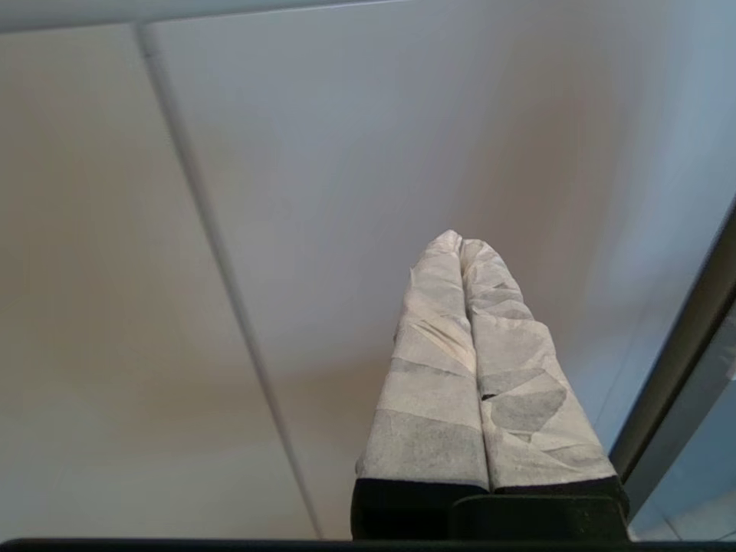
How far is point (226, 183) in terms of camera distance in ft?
1.129

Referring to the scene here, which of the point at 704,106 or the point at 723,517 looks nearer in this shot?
the point at 704,106

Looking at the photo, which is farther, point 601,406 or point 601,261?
point 601,406

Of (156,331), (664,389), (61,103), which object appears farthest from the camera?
(664,389)

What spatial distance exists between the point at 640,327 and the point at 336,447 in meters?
0.426

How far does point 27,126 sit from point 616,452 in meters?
1.006

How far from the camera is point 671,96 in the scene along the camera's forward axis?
0.402 m

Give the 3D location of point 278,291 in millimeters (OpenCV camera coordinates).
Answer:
(-71, 12, 416)

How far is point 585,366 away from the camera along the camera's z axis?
0.657 m

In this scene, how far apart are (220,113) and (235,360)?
0.222m

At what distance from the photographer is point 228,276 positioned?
39.4 cm

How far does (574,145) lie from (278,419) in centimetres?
39.0

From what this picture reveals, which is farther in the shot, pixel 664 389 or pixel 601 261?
pixel 664 389

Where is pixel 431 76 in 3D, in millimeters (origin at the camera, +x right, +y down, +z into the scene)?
(43, -134, 335)

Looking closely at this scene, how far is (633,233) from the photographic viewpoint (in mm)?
505

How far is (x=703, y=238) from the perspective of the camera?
0.553 meters

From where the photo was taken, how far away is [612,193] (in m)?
0.455

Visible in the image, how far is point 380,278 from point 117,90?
23.4 cm

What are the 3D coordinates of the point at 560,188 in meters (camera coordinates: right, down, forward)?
(0.172, -0.078, 0.434)

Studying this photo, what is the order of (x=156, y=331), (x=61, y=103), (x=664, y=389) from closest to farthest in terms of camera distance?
(x=61, y=103) < (x=156, y=331) < (x=664, y=389)

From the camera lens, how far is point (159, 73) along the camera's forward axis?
291 mm

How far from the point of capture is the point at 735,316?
0.604 meters

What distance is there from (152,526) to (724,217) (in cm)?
74.0
